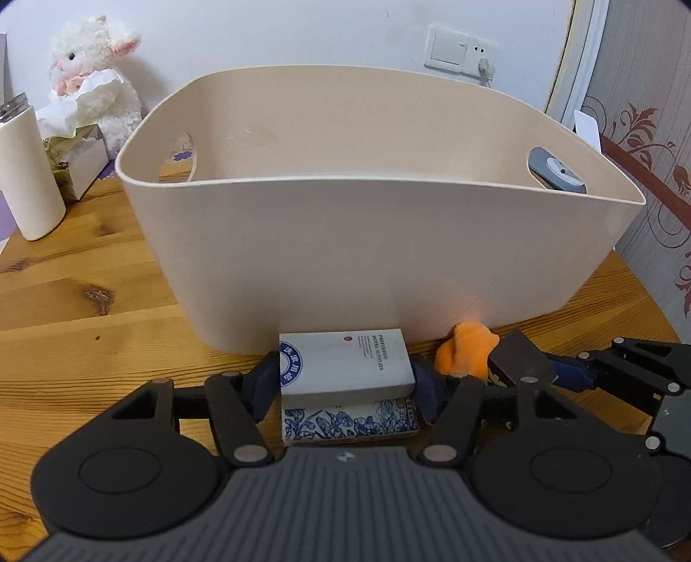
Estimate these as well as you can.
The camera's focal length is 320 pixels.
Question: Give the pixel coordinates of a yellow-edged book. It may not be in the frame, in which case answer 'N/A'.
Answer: N/A

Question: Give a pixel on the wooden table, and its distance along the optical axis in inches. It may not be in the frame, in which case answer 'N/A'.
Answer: (87, 303), 7.4 inches

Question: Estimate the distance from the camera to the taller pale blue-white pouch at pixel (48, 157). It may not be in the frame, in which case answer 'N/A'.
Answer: N/A

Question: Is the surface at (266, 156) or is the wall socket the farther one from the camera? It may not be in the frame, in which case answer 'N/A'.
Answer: The wall socket.

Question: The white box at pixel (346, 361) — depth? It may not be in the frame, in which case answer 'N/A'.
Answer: Approximately 5.4 inches.

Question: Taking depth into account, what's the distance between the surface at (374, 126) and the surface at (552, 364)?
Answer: Approximately 9.6 inches.

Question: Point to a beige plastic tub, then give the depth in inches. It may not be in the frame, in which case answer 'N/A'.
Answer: (346, 242), 4.3 inches

